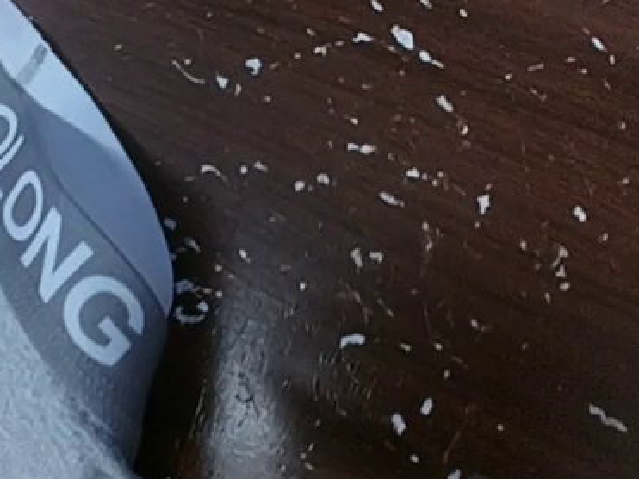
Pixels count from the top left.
the surface at (267, 342) to the surface at (131, 385) dist = 4cm
real distance the surface at (288, 33) to the surface at (221, 369) = 9cm
depth to the surface at (12, 366) = 15cm
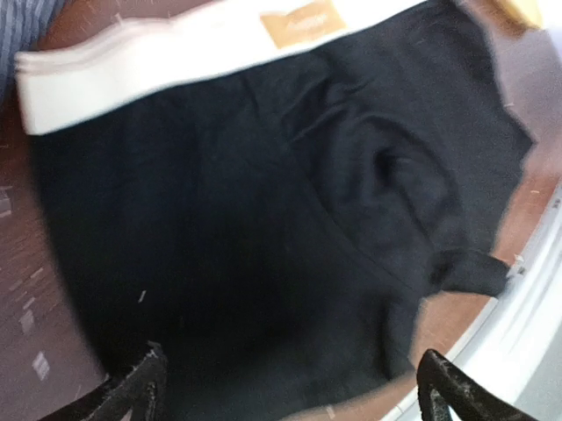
the surface at (264, 121) to the surface at (159, 103) dist = 5cm
real distance the surface at (173, 111) to the surface at (396, 304) = 16cm
depth to the surface at (159, 103) = 12cm
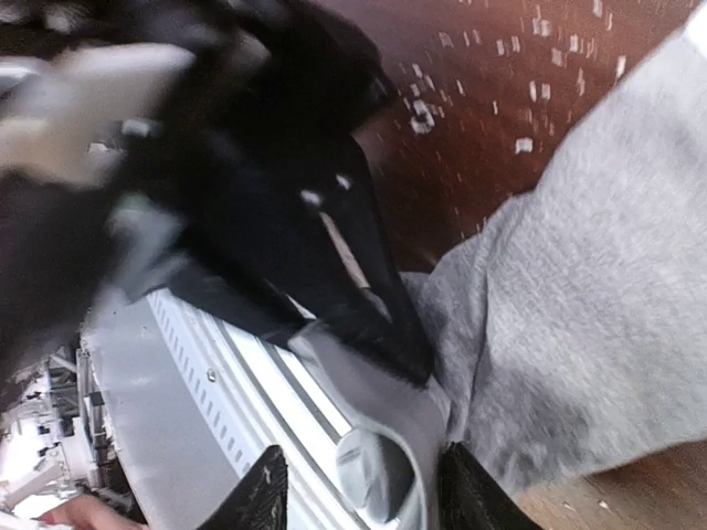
the surface at (622, 345) to the surface at (277, 190) dist = 10cm
real distance the surface at (199, 421) to the surface at (581, 400) = 28cm
depth to the surface at (581, 400) = 10cm
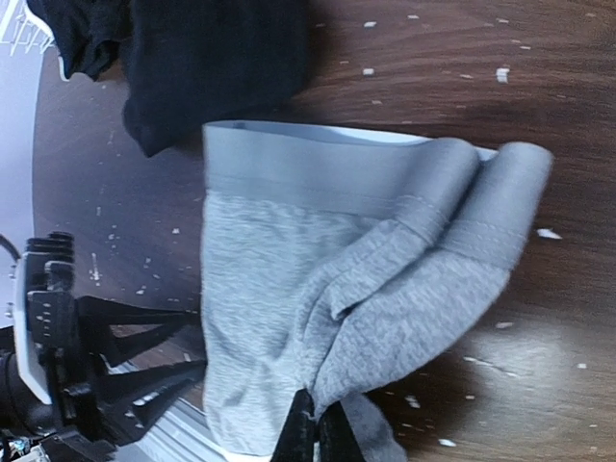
the surface at (498, 397) to the surface at (250, 89) dist = 19cm
real distance the surface at (374, 392) to the surface at (370, 258) = 9cm
depth to the surface at (250, 89) = 14cm
